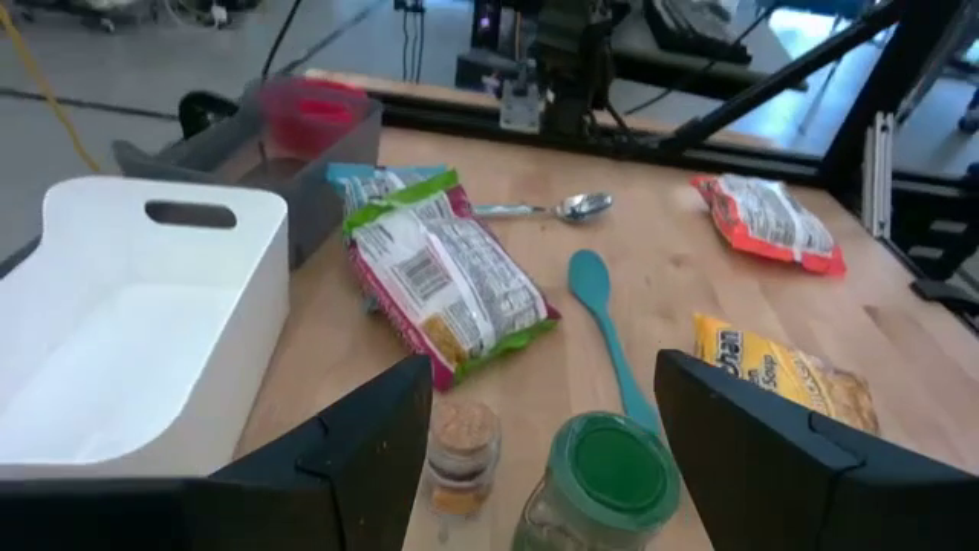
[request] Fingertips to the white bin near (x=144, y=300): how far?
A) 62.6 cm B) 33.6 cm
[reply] B)
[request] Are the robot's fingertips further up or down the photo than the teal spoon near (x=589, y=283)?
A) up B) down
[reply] B)
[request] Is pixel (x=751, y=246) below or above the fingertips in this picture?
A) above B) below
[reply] A)
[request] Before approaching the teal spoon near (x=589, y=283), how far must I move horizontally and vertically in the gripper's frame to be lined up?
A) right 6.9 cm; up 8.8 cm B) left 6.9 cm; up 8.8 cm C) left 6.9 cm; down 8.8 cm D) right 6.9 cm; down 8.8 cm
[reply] D)
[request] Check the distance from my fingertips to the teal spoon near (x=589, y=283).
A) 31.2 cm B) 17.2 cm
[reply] A)
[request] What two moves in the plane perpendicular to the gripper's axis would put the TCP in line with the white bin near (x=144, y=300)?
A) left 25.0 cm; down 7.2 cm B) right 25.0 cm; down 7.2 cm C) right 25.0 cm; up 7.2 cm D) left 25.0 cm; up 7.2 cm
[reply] A)
